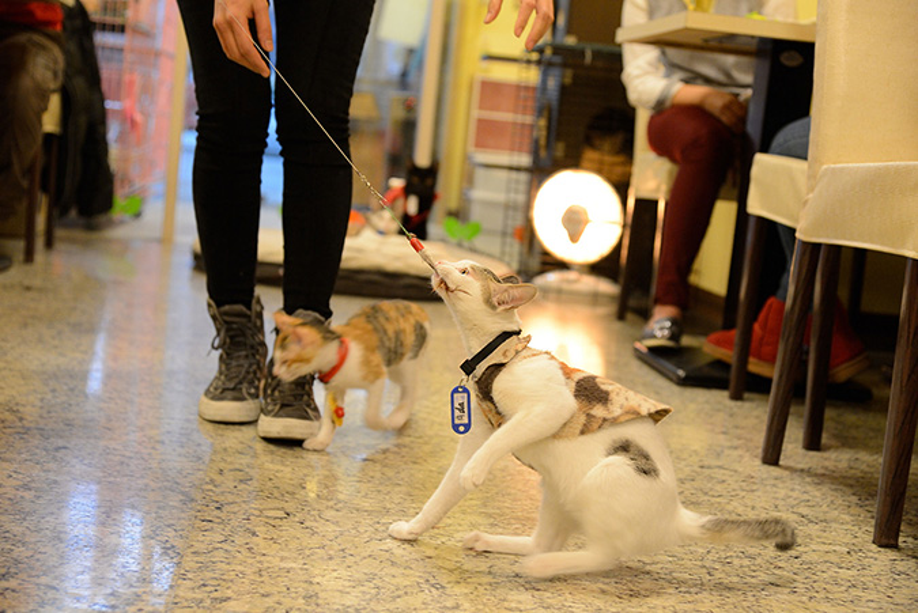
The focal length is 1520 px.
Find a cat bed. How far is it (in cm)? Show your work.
Pixel: (369, 263)
Opposite edges: (195, 257), (513, 271)
Apparent size = √((513 - 195)² + (271 - 257)²) = 318 px
Physical size ≈ 77.5 cm
Distance from the camera = focal length × physical size / apparent size = 1520 × 77.5 / 318 = 370.4 cm
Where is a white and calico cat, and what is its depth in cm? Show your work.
Pixel: (563, 446)
Opposite edges: (433, 275), (664, 547)
Apparent size = √((664 - 433)² + (547 - 275)²) = 357 px
Physical size ≈ 45.4 cm
Distance from the camera = focal length × physical size / apparent size = 1520 × 45.4 / 357 = 193.3 cm
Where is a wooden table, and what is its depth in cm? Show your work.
Pixel: (767, 90)
Opposite edges: (735, 324), (737, 16)
Apparent size = √((737 - 735)² + (324 - 16)²) = 308 px
Physical size ≈ 57.5 cm
Distance from the camera = focal length × physical size / apparent size = 1520 × 57.5 / 308 = 283.8 cm
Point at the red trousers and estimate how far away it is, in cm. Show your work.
Pixel: (688, 189)
Opposite edges: (675, 305), (698, 108)
Apparent size = √((698 - 675)² + (305 - 108)²) = 198 px
Physical size ≈ 41.0 cm
Distance from the camera = focal length × physical size / apparent size = 1520 × 41.0 / 198 = 314.7 cm
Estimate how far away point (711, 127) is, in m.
3.09
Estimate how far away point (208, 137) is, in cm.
231.1
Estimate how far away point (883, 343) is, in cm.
350.7
